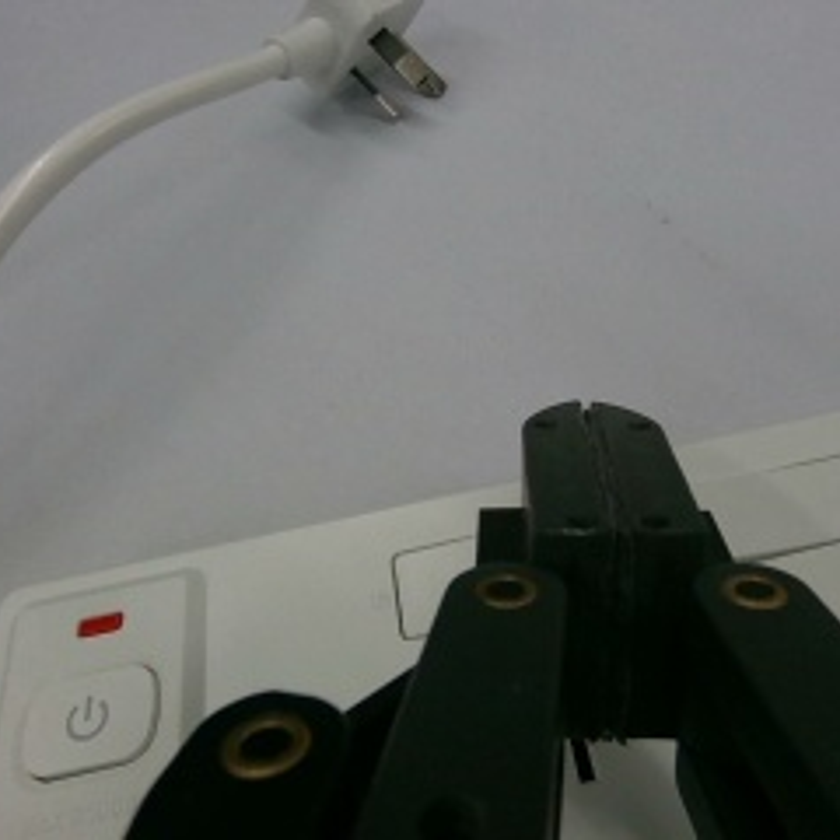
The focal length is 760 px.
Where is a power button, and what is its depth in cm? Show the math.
Location: (92, 715)
Edge pixels: (25, 737), (155, 708)
Size in pixels = √((155 − 25)² + (737 − 708)²) = 133 px
True size ≈ 1.8 cm
Distance from the camera = focal length × true size / size in pixels = 760 × 1.8 / 133 = 10.3 cm
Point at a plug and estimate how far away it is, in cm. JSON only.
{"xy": [344, 40], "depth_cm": 19.8}
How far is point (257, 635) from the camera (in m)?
0.11
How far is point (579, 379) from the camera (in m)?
0.16
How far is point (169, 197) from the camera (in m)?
0.21
